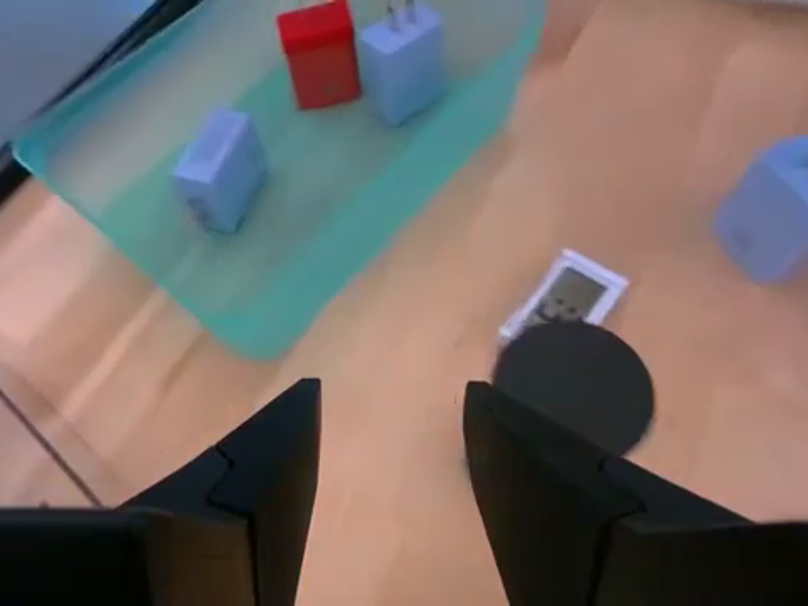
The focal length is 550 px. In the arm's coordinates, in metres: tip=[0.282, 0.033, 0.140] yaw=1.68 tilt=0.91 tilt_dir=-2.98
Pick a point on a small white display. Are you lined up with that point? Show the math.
Small white display: pixel (579, 292)
Going straight down, the gripper lands at: (390, 536)
Offset right in the picture ≈ 0.099 m
Offset up in the picture ≈ 0.109 m
Picture right, in the arm's axes = (cos(yaw), sin(yaw)) = (cos(1.68), sin(1.68)) = (-0.109, 0.994)
Picture up, in the arm's axes = (-sin(yaw), cos(yaw)) = (-0.994, -0.109)
Move = offset right × picture right + offset up × picture up = 0.099 × (-0.109, 0.994) + 0.109 × (-0.994, -0.109) = (-0.119, 0.087) m
Target = tip + move = (0.282, 0.033) + (-0.119, 0.087) = (0.163, 0.120) m
Distance to move = √((-0.119)² + 0.087²) = 0.147 m
Lined up (within 0.02 m)? 0.147 ≥ 0.02, so no
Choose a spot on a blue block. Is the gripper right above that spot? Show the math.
Blue block: pixel (797, 204)
Going straight down, the gripper lands at: (390, 536)
Offset right in the picture ≈ 0.184 m
Offset up in the picture ≈ 0.123 m
Picture right, in the arm's axes = (cos(yaw), sin(yaw)) = (cos(1.68), sin(1.68)) = (-0.109, 0.994)
Picture up, in the arm's axes = (-sin(yaw), cos(yaw)) = (-0.994, -0.109)
Move = offset right × picture right + offset up × picture up = 0.184 × (-0.109, 0.994) + 0.123 × (-0.994, -0.109) = (-0.142, 0.169) m
Target = tip + move = (0.282, 0.033) + (-0.142, 0.169) = (0.140, 0.202) m
Distance to move = √((-0.142)² + 0.169²) = 0.221 m
Lined up (within 0.02 m)? 0.221 ≥ 0.02, so no
